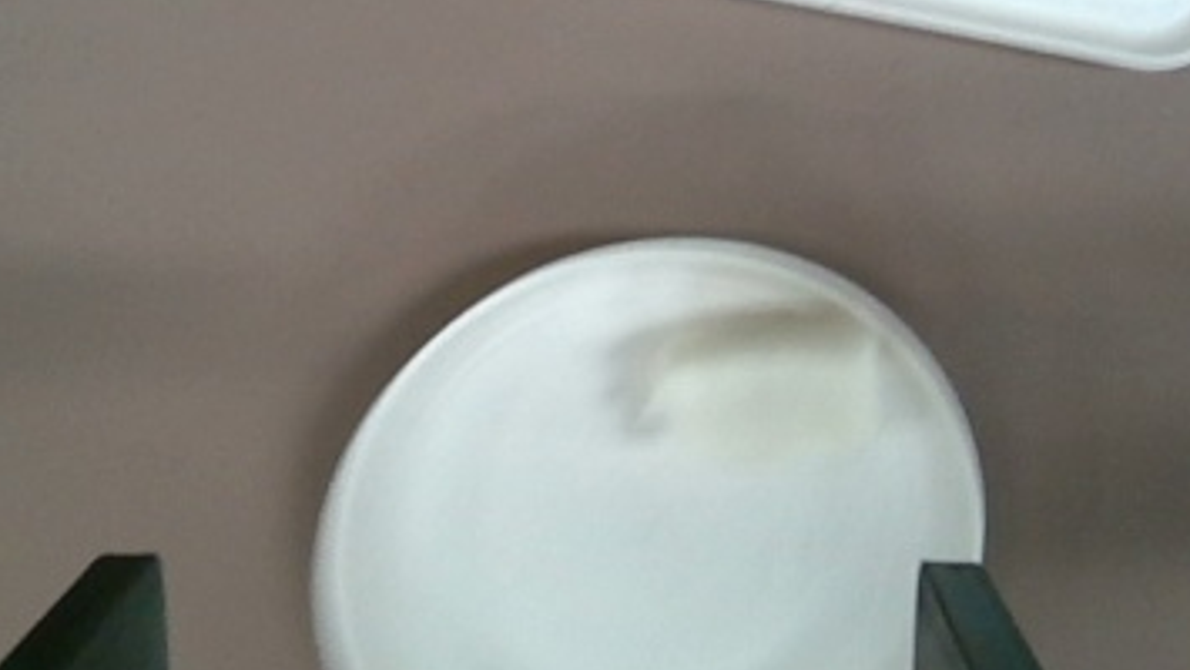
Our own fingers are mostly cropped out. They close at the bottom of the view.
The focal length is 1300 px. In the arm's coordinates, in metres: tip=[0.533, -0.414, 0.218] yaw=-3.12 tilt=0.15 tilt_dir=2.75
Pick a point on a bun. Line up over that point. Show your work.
Bun: at (759, 386)
Where the gripper would land: (482, 250)
Error right in the image ≈ 0.082 m
Error up in the image ≈ -0.047 m
Image right, in the arm's axes = (cos(yaw), sin(yaw)) = (cos(-3.12), sin(-3.12)) = (-1.000, -0.022)
Image up, in the arm's axes = (-sin(yaw), cos(yaw)) = (0.022, -1.000)
Move = error right × image right + error up × image up = 0.082 × (-1.000, -0.022) + (-0.047) × (0.022, -1.000) = (-0.083, 0.045) m
Target = tip + move = (0.533, -0.414) + (-0.083, 0.045) = (0.450, -0.369) m
Distance to move = √((-0.083)² + 0.045²) = 0.094 m
Lined up to begin with (within 0.02 m)? 0.094 ≥ 0.02, so no
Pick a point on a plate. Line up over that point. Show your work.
Plate: at (611, 641)
Where the gripper would land: (482, 250)
Error right in the image ≈ 0.035 m
Error up in the image ≈ -0.129 m
Image right, in the arm's axes = (cos(yaw), sin(yaw)) = (cos(-3.12), sin(-3.12)) = (-1.000, -0.022)
Image up, in the arm's axes = (-sin(yaw), cos(yaw)) = (0.022, -1.000)
Move = error right × image right + error up × image up = 0.035 × (-1.000, -0.022) + (-0.129) × (0.022, -1.000) = (-0.038, 0.128) m
Target = tip + move = (0.533, -0.414) + (-0.038, 0.128) = (0.495, -0.286) m
Distance to move = √((-0.038)² + 0.128²) = 0.134 m
Lined up to begin with (within 0.02 m)? 0.134 ≥ 0.02, so no
